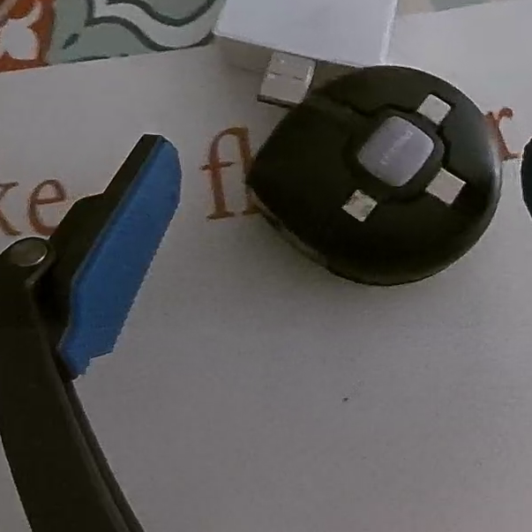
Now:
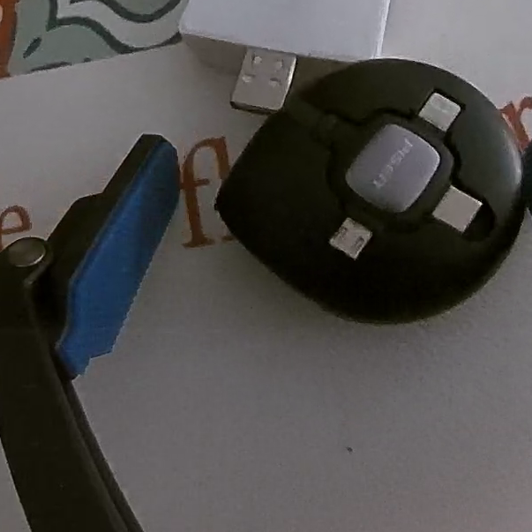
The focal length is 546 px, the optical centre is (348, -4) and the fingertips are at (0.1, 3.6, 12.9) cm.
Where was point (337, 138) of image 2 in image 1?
[351, 125]
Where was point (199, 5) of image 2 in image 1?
[231, 13]
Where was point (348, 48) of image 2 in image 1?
[359, 56]
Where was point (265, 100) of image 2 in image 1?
[288, 94]
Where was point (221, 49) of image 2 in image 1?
[249, 52]
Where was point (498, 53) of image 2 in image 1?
[484, 69]
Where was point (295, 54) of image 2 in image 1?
[313, 58]
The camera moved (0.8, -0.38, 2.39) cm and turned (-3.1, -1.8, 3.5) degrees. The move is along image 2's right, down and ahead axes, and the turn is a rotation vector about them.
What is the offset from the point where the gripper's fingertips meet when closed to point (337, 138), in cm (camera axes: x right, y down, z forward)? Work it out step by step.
Same point in image 1: (351, 125)
Lens distortion: small
Corrected for the turn = (351, 125) rotated by (3.1, 1.8, -3.5) degrees = (375, 93)
Shift in y = 93 − 138 = -45 px
Pixels from centre = 93 − (-4) = 97 px
Depth = (focal length × move down − pixels from centre × move ahead) / shift = (546 × (-0.38) − 97 × 2.39) / (-45) = (-207.48 − 231.83) / (-45) = -439.31 / (-45) = 9.8 cm
Right of the camera = (x − centre x) × depth / focal length = (337 − 348) × 9.8 / 546 = -0.2 cm
Down from the camera = (y − centre y) × depth / focal length = (138 − (-4)) × 9.8 / 546 = 2.5 cm
Offset = (right, down, depth) − fingertips = (-0.2, 2.5, 9.8) − (0.1, 3.6, 12.9) = (-0.3, -1.1, -3.1) cm
Between the fingers? no
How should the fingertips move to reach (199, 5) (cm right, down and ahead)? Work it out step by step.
Same point in image 1: (231, 13)
Lens distortion: small
Corrected for the turn = (231, 13) rotated by (3.1, 1.8, -3.5) degrees = (249, -10)
Shift in x = 249 − 199 = 50 px
Pixels from centre = 249 − 348 = -99 px
Depth = (focal length × move right − pixels from centre × move ahead) / shift = (546 × 0.8 − (-99) × 2.39) / 50 = (436.8 − (-236.61)) / 50 = 673.41 / 50 = 13.5 cm
Right of the camera = (x − centre x) × depth / focal length = (199 − 348) × 13.5 / 546 = -3.7 cm
Down from the camera = (y − centre y) × depth / focal length = (5 − (-4)) × 13.5 / 546 = 0.2 cm
Offset = (right, down, depth) − fingertips = (-3.7, 0.2, 13.5) − (0.1, 3.6, 12.9) = (-3.8, -3.4, 0.6) cm
Between the fingers? no
